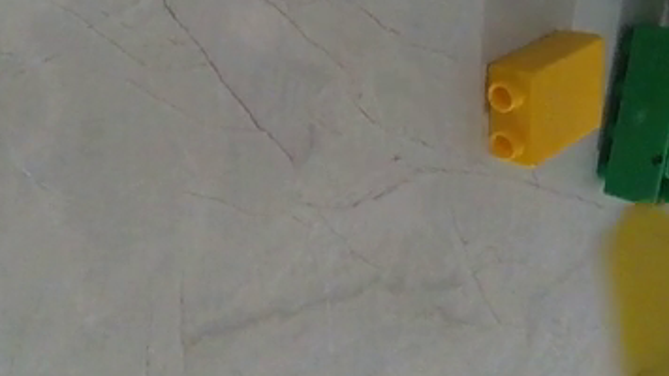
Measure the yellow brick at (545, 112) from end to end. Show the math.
Real size: about 3.9 cm
Endpoints: (545, 36), (545, 158)
Size in pixels = 158 - 36 = 122 px
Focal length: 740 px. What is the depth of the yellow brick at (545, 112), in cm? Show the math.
Depth = focal length * real size / size in pixels = 740 * 3.9 / 122 = 23.7 cm
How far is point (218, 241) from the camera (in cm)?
17.5
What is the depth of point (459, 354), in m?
0.250
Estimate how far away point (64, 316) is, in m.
0.155
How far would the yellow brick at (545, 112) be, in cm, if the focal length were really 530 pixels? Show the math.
Depth = focal length * real size / size in pixels = 530 * 3.9 / 122 = 16.9 cm
